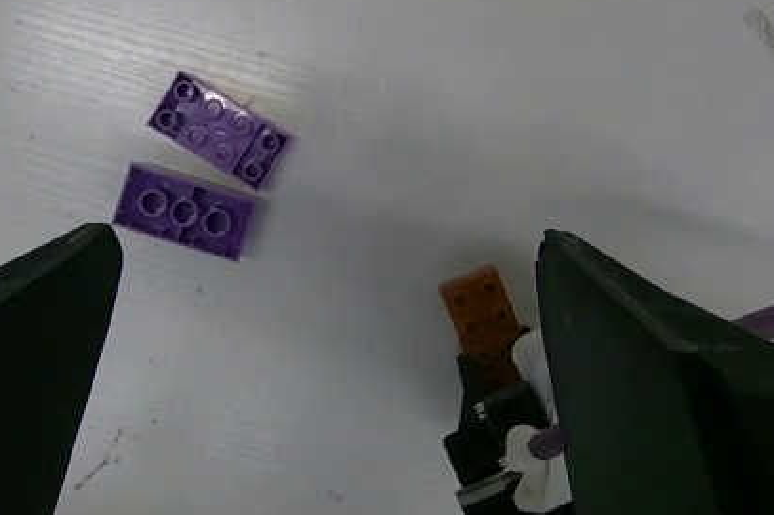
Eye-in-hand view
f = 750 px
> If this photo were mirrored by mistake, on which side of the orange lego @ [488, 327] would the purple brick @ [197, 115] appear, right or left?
Right
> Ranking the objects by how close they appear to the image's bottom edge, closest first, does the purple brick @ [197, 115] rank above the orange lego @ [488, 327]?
No
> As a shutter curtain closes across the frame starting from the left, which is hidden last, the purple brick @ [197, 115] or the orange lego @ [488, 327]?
The orange lego
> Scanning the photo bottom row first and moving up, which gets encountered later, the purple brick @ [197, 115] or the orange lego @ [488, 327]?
The purple brick
